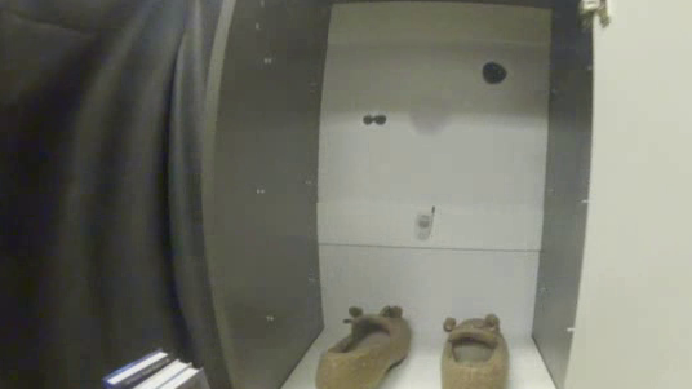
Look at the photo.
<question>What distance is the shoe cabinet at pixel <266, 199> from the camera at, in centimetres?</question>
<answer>Its depth is about 49.8 cm.</answer>
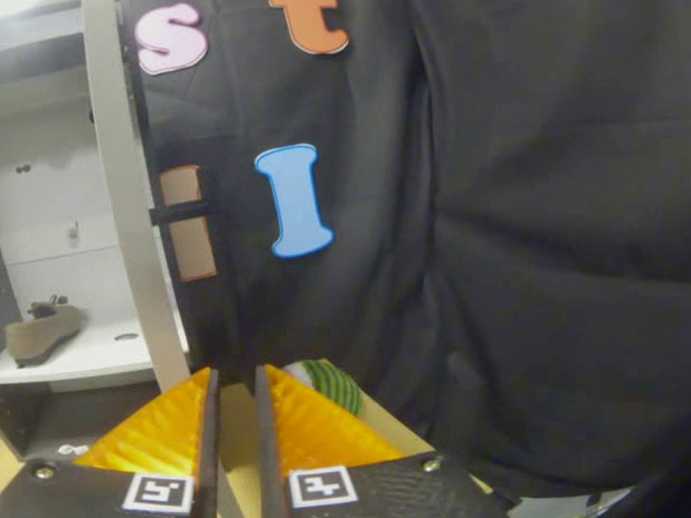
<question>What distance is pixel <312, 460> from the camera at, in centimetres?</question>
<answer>Its depth is about 9.0 cm.</answer>
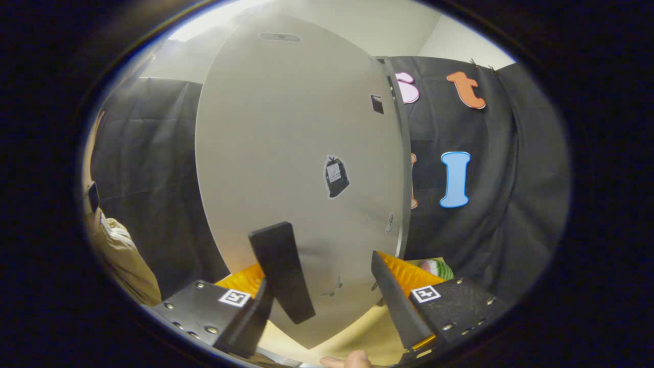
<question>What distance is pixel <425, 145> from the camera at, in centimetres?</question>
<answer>Its depth is about 73.7 cm.</answer>
